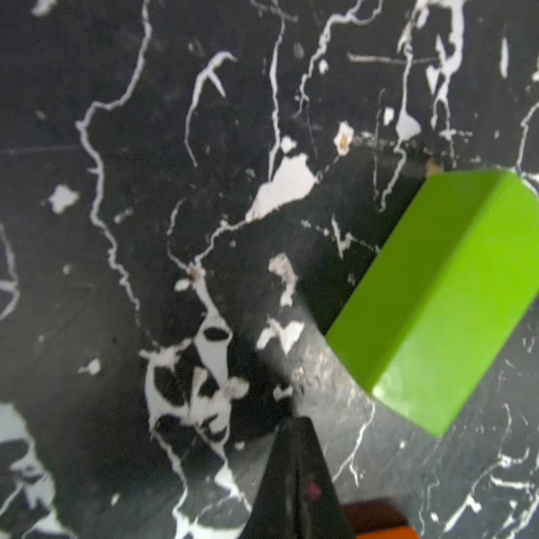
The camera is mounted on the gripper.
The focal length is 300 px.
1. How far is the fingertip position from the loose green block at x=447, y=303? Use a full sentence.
The loose green block at x=447, y=303 is located 2.3 in from the end effector's fingertips.
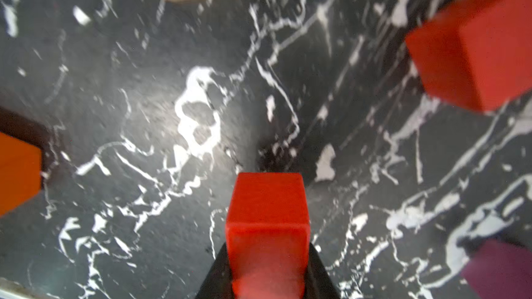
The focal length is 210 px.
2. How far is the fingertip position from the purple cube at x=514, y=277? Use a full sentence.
The purple cube at x=514, y=277 is located 4.9 in from the end effector's fingertips.
